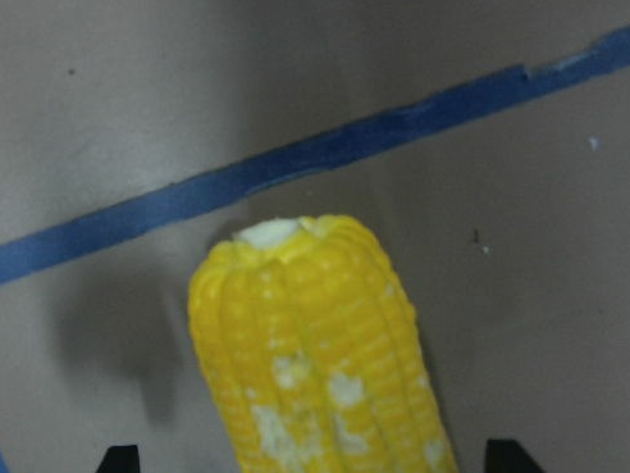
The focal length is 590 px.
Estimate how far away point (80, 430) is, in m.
0.170
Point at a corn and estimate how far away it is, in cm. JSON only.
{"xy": [305, 333], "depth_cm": 11.7}
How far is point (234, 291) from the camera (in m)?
0.123
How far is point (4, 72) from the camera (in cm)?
14.6
